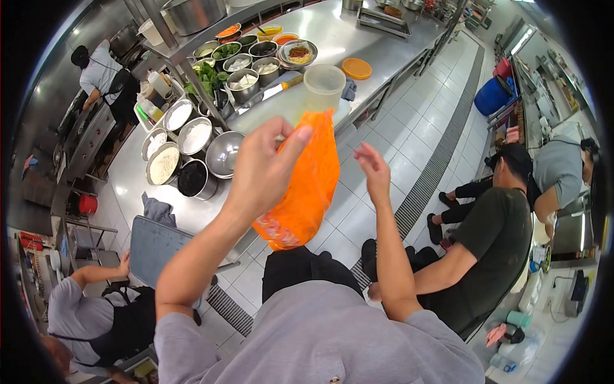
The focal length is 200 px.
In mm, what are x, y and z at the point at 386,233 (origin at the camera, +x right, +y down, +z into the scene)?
(188, 77, 431)

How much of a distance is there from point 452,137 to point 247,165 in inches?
93.83

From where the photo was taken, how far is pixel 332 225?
149.7 centimetres

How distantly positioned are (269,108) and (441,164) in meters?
1.77

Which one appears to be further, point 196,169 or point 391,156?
point 391,156

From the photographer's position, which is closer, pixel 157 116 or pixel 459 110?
pixel 157 116

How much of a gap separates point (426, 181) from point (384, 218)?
4.983 feet

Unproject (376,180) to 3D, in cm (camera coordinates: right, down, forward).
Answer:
(16.4, -4.8, 44.1)

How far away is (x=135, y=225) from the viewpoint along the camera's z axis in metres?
0.52

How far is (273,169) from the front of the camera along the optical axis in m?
0.20

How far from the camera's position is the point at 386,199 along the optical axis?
1.435 feet

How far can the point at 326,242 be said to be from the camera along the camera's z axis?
1512 millimetres

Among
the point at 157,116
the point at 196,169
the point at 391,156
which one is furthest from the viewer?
the point at 391,156

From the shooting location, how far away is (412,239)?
1453mm

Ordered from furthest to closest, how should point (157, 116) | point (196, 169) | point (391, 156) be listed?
point (391, 156)
point (157, 116)
point (196, 169)

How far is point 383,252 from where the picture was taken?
1.399ft

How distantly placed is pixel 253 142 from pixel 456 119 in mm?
2640

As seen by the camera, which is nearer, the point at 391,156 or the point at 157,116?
the point at 157,116

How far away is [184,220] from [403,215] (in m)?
1.58

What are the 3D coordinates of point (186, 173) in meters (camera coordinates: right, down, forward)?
(-0.388, -0.088, 0.548)

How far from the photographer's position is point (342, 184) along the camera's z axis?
4.834 feet

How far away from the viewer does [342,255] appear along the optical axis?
4.844ft

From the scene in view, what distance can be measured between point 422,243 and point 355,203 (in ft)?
2.30
